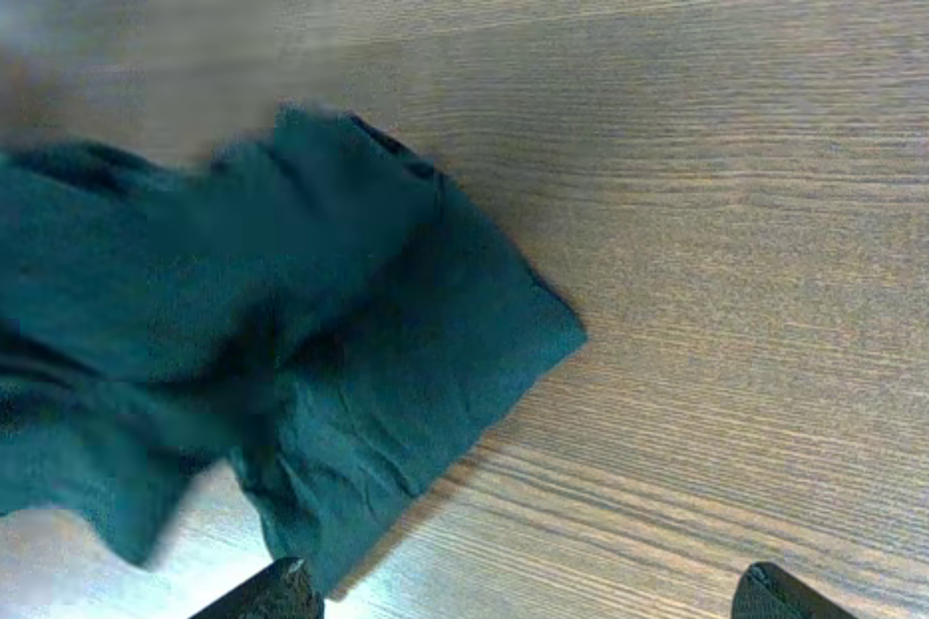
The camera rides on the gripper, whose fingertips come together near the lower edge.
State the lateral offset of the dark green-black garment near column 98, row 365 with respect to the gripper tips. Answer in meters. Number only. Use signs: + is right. -0.159
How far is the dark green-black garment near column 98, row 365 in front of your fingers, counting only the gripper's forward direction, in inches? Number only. 5.6
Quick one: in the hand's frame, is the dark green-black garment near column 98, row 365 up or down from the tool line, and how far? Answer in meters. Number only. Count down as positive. 0.031
